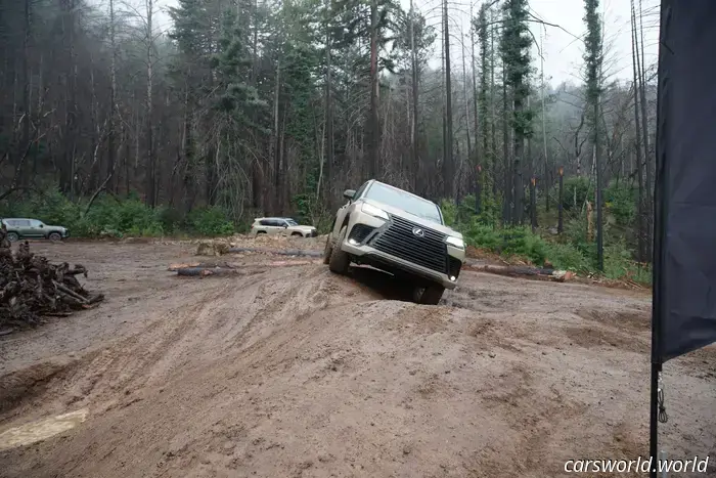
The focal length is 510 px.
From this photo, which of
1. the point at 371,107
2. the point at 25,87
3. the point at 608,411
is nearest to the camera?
the point at 608,411

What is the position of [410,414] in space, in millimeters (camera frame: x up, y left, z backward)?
(-1274, -384, -3744)

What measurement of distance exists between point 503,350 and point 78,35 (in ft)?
160

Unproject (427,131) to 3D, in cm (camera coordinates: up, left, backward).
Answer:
(1066, -685, -5100)

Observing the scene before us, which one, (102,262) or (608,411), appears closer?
(608,411)

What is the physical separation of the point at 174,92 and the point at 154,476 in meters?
41.3

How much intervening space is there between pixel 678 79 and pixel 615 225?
4544cm

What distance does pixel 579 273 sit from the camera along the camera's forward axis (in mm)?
17891

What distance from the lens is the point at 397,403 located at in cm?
388

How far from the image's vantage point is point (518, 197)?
25.7 metres

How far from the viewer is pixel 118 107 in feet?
143

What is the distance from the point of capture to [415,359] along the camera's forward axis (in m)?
4.78

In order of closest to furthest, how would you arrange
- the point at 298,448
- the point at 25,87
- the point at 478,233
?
the point at 298,448 < the point at 478,233 < the point at 25,87

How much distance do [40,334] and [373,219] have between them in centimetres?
574

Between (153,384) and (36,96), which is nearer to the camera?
(153,384)

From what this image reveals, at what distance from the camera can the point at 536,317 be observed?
23.1 ft

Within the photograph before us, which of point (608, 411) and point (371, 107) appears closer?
point (608, 411)

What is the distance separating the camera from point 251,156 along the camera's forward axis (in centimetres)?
3609

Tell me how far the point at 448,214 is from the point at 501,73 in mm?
21738

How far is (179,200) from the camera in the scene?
37625 millimetres

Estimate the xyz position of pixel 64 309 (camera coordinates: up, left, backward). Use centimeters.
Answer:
(-132, 549, -962)

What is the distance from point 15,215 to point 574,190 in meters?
45.5

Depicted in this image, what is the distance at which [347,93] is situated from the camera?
1665 inches
